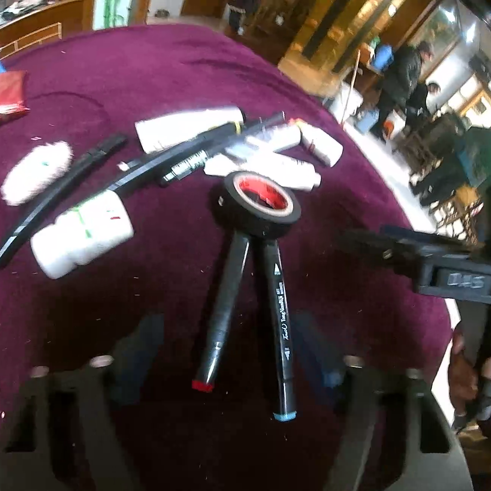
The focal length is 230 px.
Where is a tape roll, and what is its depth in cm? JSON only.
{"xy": [257, 207], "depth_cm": 16.1}
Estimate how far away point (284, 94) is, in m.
0.298
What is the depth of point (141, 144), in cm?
18.4
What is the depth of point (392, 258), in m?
0.123
